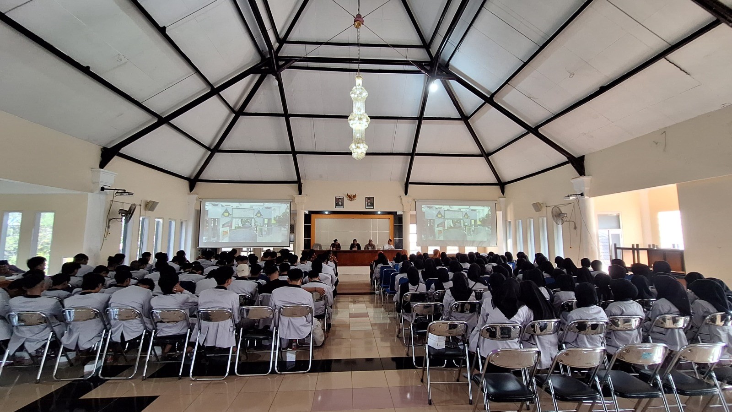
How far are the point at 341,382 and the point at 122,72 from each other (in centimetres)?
674

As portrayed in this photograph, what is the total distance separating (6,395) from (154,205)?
23.6 feet

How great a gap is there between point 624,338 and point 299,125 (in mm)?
9600

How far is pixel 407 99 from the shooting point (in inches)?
387

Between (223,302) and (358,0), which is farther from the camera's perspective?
(358,0)

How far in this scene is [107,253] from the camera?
7906 millimetres

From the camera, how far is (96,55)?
541 centimetres

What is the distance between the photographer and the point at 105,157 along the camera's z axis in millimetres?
7605

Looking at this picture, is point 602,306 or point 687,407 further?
point 602,306

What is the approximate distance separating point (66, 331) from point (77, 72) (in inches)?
177

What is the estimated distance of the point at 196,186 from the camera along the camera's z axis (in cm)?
1227

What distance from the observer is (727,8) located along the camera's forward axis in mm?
4203

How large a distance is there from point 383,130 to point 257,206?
18.7 ft

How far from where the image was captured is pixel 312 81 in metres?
9.16

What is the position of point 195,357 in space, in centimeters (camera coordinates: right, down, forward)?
(-195, 173, 360)

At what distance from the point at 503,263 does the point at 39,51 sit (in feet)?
30.6

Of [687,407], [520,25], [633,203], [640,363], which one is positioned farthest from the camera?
[633,203]

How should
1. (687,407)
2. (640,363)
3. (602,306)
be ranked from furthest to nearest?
1. (602,306)
2. (687,407)
3. (640,363)

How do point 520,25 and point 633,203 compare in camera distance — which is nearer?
point 520,25

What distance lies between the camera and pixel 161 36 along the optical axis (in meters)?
5.86

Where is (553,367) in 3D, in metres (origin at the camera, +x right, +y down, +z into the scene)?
(1.42, 1.22, 2.39)

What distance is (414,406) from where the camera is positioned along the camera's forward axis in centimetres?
306

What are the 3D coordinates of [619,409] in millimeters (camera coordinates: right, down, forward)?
(2046, 1647, 2547)
